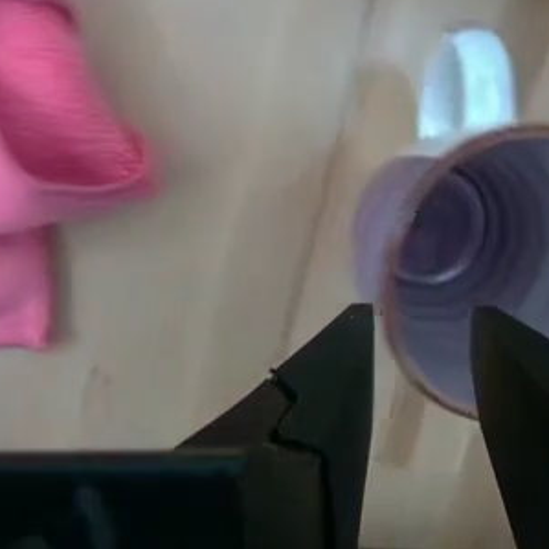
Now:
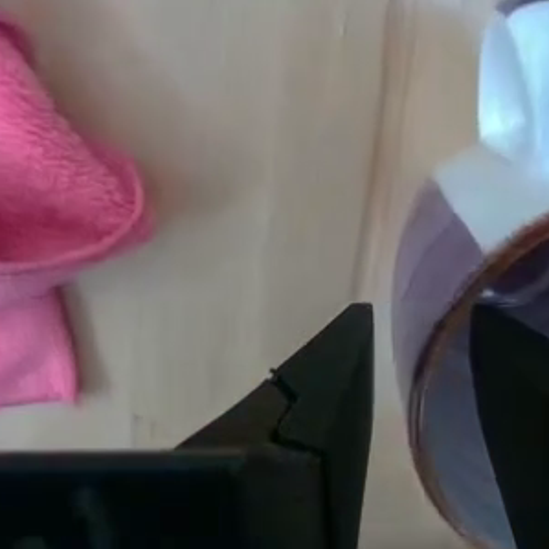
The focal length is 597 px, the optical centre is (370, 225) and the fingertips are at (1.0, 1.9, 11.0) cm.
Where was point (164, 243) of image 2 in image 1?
[150, 210]
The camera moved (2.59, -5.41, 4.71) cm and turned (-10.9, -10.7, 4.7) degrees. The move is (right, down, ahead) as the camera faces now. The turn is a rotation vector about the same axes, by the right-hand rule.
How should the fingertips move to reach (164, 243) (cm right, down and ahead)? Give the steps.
Same point in image 1: (150, 210)
Lens distortion: small
With the camera's turn undone = (150, 210) rotated by (10.9, 10.7, -4.7) degrees = (262, 111)
Parallax in y = 111 - 243 = -132 px
Pixels from centre = 111 - 225 = -114 px
Depth = (focal length * move down - pixels from centre * move ahead) / parallax = (597 * (-5.41) - (-114) * 4.71) / (-132) = (-3229.77 - (-536.94)) / (-132) = -2692.83 / (-132) = 20.4 cm
Right of the camera = (x - centre x) * depth / focal length = (164 - 370) * 20.4 / 597 = -7.0 cm
Down from the camera = (y - centre y) * depth / focal length = (243 - 225) * 20.4 / 597 = 0.6 cm
Offset = (right, down, depth) - fingertips = (-7.0, 0.6, 20.4) - (1.0, 1.9, 11.0) = (-8.0, -1.3, 9.4) cm
Between the fingers? no
